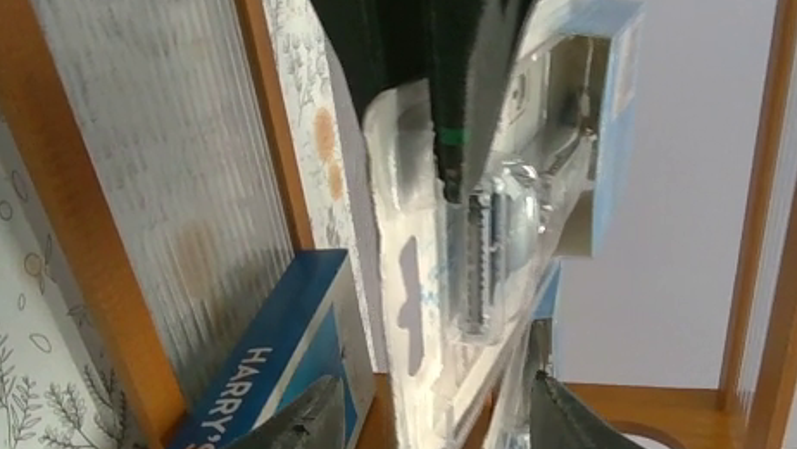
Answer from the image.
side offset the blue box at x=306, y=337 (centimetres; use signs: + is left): +6.9
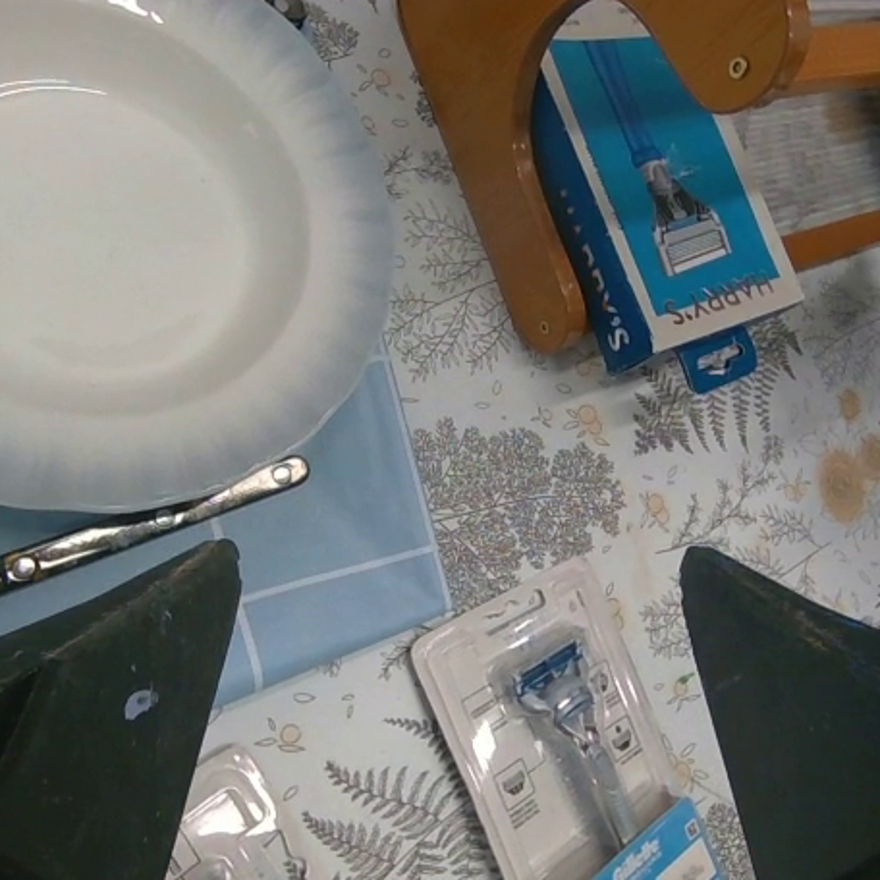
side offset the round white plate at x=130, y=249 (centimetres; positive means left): +12.3
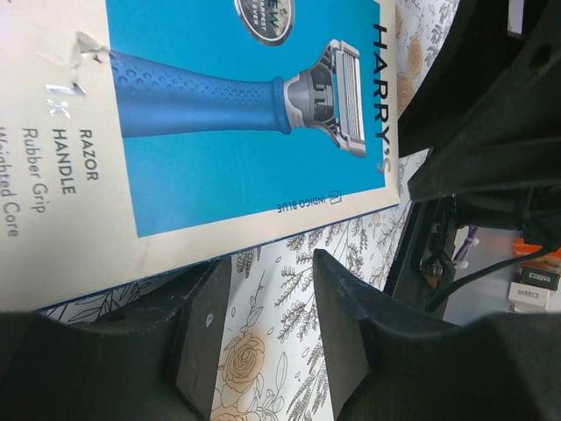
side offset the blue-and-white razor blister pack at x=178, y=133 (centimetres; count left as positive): +2.4
